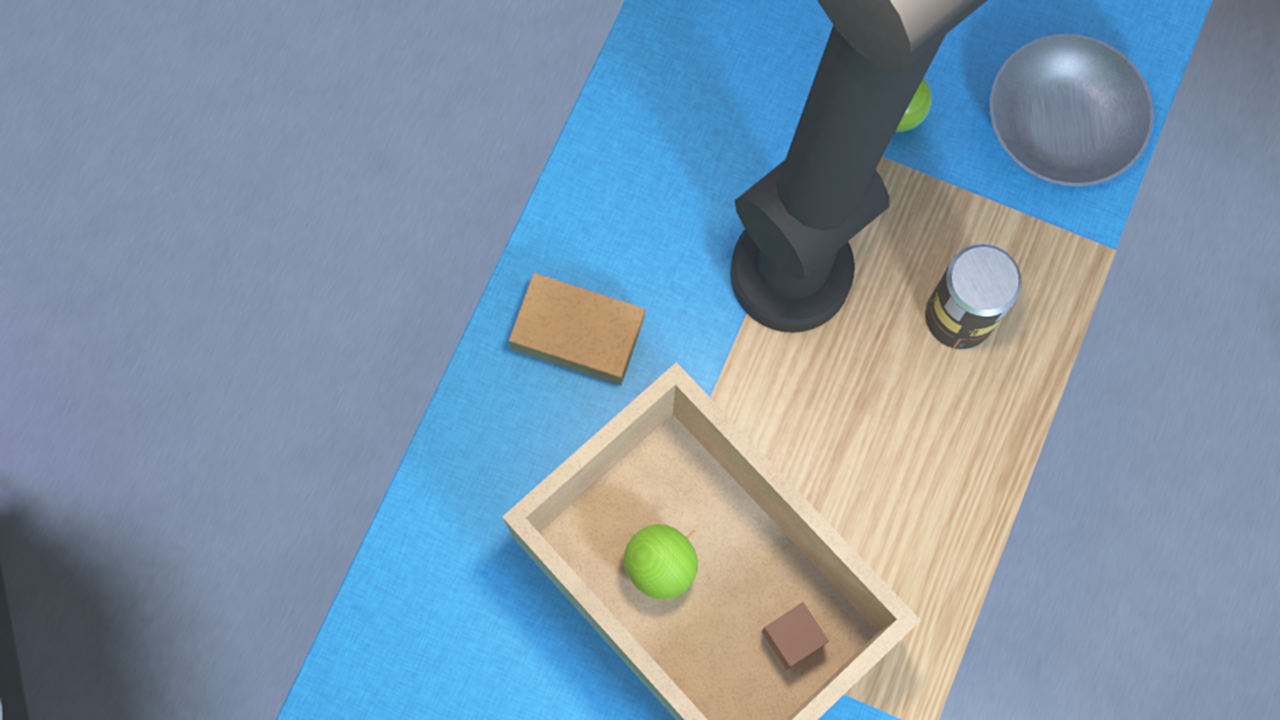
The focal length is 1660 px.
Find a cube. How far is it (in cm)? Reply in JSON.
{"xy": [794, 635], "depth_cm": 145.1}
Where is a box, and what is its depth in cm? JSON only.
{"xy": [577, 328], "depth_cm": 153.3}
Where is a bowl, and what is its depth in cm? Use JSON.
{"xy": [1071, 110], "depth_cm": 162.0}
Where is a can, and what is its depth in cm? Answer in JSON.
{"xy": [973, 296], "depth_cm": 144.8}
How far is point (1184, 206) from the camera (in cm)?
247.3
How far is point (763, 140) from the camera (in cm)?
161.6
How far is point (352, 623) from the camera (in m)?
1.50
